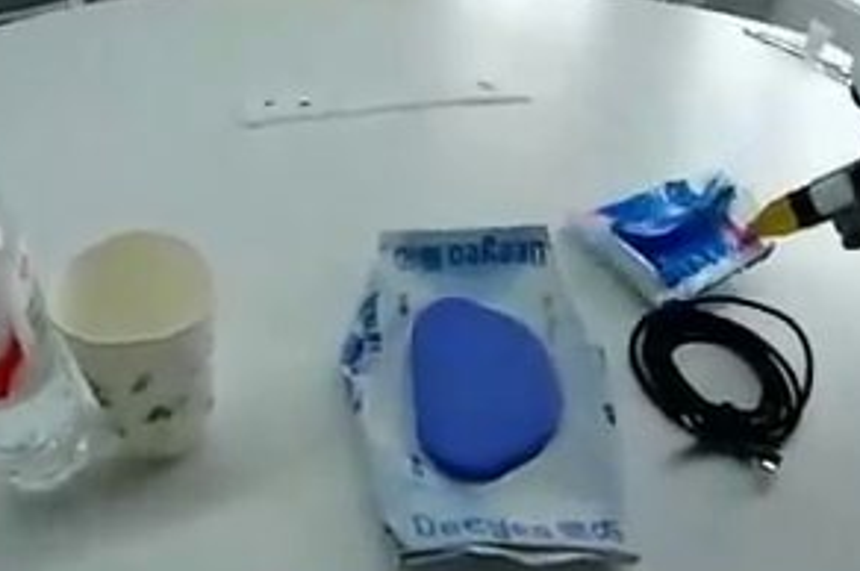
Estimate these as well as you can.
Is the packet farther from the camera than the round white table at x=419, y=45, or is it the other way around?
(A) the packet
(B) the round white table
(B)
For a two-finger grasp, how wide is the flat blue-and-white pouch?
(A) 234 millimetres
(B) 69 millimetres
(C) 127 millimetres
(C)
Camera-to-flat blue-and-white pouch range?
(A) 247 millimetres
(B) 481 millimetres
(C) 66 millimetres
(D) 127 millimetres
(A)
